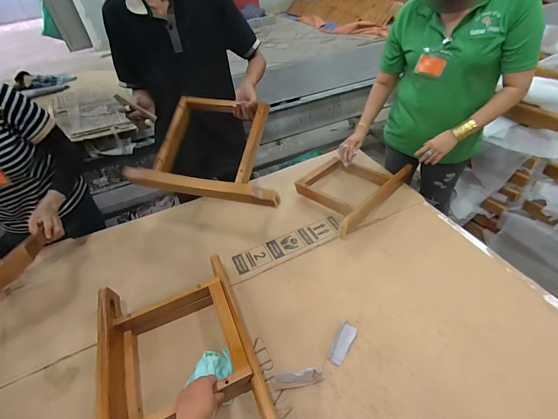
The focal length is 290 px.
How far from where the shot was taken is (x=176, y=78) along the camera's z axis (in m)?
1.004

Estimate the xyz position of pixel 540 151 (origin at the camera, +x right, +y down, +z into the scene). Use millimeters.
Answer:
(1041, -231, 1151)

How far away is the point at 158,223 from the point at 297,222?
0.544m

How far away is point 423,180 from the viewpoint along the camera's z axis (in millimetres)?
1348

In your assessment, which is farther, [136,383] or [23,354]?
[23,354]

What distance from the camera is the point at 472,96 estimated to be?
1.054 metres

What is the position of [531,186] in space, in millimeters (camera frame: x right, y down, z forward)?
(1130, -99, 1290)

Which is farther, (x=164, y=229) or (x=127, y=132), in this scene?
(x=127, y=132)

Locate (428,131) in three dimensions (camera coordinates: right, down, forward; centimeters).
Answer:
(59.0, -30.6, 115.3)

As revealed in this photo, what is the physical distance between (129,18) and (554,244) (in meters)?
1.794

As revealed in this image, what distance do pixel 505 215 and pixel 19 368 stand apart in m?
1.927

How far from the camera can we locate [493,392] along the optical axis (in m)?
0.666

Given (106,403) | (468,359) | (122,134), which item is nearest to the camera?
(106,403)

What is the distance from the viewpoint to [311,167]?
4.349 ft

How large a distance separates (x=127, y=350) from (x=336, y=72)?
7.270ft

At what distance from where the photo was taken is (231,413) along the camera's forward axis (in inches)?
26.93

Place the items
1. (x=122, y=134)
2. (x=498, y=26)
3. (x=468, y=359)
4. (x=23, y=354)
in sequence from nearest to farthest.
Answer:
1. (x=468, y=359)
2. (x=23, y=354)
3. (x=498, y=26)
4. (x=122, y=134)

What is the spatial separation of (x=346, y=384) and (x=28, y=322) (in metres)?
0.986

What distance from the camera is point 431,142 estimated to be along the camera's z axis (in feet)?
3.595

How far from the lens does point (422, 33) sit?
3.348 feet

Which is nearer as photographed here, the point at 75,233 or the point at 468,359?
the point at 468,359

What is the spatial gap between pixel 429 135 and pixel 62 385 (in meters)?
1.457

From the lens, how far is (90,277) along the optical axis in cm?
100.8
